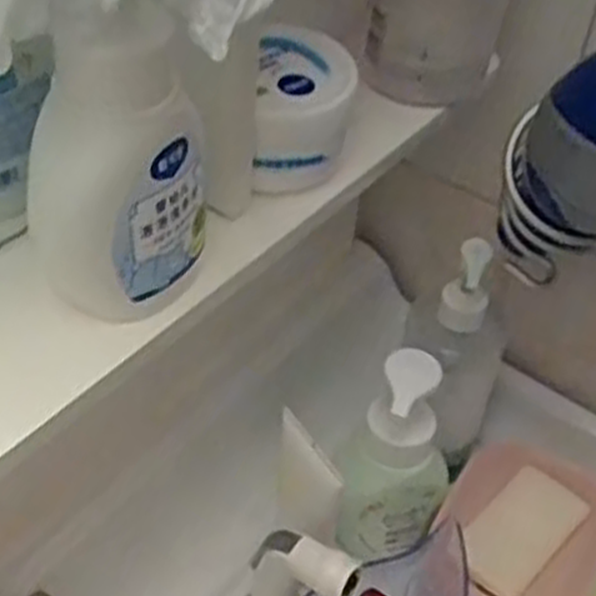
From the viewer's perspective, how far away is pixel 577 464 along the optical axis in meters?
0.68

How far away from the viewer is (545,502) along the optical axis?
0.67 m

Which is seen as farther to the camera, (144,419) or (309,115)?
(144,419)

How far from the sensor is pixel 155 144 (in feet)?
1.15

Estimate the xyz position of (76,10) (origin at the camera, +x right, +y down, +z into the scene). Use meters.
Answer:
(-0.071, -0.093, 0.294)

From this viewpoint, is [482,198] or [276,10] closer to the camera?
[276,10]

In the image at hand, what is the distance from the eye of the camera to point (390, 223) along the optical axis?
78.2 centimetres

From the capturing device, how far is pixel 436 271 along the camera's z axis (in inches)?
31.69

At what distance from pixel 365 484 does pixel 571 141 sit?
0.26 m

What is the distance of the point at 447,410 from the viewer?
0.64 m

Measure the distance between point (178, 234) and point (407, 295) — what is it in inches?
16.43

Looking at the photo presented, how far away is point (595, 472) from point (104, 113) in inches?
19.15

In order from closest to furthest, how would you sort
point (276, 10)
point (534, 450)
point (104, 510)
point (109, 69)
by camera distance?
point (109, 69) < point (276, 10) < point (104, 510) < point (534, 450)

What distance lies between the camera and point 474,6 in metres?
0.53

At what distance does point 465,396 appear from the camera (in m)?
0.63

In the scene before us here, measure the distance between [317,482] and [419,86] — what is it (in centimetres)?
23.9

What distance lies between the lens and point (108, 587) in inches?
23.56

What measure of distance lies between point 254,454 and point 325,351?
11.4 cm

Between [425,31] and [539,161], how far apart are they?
125mm

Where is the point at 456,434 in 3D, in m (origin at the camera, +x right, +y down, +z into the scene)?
(0.111, 0.096, 0.661)

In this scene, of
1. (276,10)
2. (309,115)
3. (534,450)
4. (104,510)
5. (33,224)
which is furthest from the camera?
(534,450)

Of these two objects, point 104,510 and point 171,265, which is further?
point 104,510

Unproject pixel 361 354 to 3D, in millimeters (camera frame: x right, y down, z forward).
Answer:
(52, 46, 765)
